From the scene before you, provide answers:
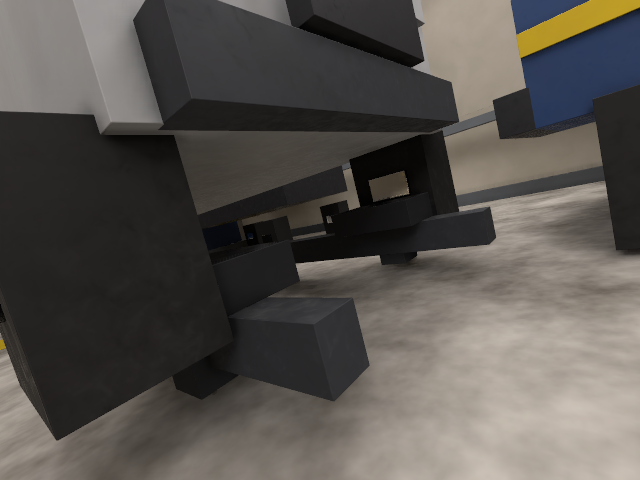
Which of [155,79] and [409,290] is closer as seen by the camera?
[155,79]

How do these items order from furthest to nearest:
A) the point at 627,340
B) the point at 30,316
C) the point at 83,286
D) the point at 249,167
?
the point at 249,167 → the point at 627,340 → the point at 83,286 → the point at 30,316

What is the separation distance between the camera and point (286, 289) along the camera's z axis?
167.9 centimetres

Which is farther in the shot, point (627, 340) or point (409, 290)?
point (409, 290)

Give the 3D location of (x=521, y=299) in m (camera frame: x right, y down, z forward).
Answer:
(0.541, 0.160, 0.874)

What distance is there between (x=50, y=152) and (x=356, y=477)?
1.956 ft

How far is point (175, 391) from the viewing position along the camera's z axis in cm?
85.2

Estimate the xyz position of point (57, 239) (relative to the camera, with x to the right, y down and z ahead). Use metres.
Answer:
(-0.334, -0.001, 0.415)

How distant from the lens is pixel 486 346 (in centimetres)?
69.3

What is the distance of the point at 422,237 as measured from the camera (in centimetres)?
128.0

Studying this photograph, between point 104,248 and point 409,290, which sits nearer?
point 104,248

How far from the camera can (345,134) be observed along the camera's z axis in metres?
0.913

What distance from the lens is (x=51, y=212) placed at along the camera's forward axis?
414mm

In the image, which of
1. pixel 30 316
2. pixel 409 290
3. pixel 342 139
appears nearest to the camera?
pixel 30 316

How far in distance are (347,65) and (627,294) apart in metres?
0.830

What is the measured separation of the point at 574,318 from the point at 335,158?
970 mm

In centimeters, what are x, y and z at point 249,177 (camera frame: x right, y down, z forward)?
(-27.8, -24.6, 128.4)

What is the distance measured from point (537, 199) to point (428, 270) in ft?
5.842

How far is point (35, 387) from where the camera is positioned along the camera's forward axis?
0.397 m

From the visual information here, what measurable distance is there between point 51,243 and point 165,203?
15.7 centimetres

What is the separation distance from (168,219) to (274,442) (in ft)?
1.375

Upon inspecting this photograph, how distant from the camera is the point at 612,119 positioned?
93.4 cm

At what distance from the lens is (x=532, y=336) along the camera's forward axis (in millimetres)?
687
